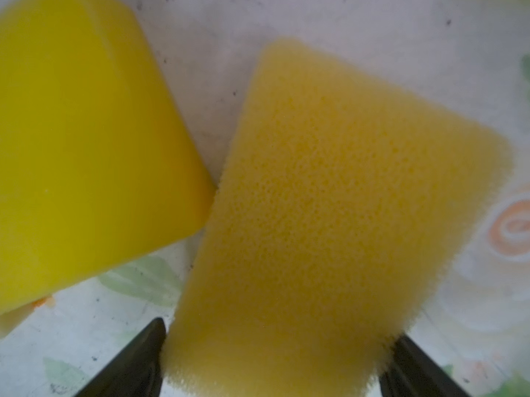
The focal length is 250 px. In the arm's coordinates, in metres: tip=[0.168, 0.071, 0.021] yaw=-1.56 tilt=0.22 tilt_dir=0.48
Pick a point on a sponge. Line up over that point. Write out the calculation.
Sponge: pixel (68, 180)
Where the gripper would land: (270, 304)
Gap right in the image ≈ -0.057 m
Gap up in the image ≈ 0.057 m
Image right, in the arm's axes = (cos(yaw), sin(yaw)) = (cos(-1.56), sin(-1.56)) = (0.011, -1.000)
Image up, in the arm's axes = (-sin(yaw), cos(yaw)) = (1.000, 0.011)
Move = gap right · image right + gap up · image up = -0.057 · (0.011, -1.000) + 0.057 · (1.000, 0.011) = (0.056, 0.058) m
Goal = tip + move = (0.168, 0.071) + (0.056, 0.058) = (0.224, 0.129) m
Distance to move = √(0.056² + 0.058²) = 0.081 m
Already lined up (within 0.02 m)? 0.081 ≥ 0.02, so no
